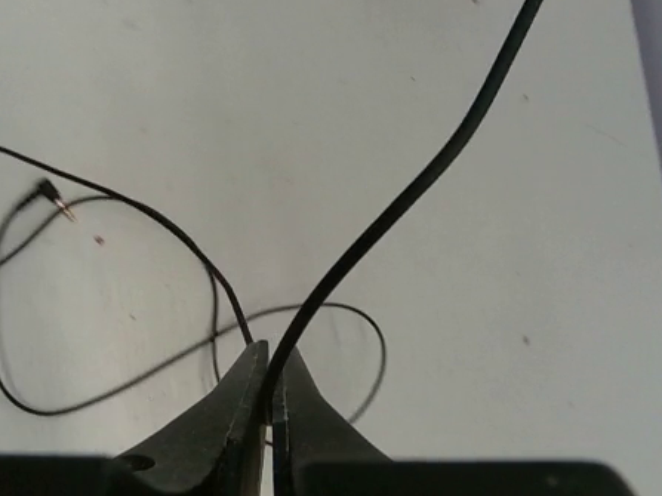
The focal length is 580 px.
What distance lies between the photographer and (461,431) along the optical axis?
0.43 metres

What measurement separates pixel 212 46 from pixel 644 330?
456 millimetres

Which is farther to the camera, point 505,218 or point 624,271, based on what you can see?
point 624,271

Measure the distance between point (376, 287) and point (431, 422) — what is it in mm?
108

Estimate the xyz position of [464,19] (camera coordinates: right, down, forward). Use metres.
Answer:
(0.108, -0.185, 0.492)

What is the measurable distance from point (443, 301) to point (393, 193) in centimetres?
9.0

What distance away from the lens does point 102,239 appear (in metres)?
0.33

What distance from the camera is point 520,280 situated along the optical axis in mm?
484

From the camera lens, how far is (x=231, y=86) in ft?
1.26

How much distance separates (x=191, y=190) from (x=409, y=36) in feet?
0.72

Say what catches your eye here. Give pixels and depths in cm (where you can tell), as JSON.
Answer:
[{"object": "cord", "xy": [445, 165]}, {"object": "small plug", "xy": [48, 191], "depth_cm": 31.8}]

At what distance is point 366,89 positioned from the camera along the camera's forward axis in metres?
0.43

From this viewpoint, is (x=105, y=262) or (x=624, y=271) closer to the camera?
(x=105, y=262)

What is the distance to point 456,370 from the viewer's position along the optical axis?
0.44 m

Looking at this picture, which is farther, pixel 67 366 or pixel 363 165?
pixel 363 165

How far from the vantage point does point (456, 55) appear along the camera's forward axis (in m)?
0.48

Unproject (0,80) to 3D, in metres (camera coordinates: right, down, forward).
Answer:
(-0.184, -0.093, 0.317)

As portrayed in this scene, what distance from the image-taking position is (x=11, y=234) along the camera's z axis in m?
0.31
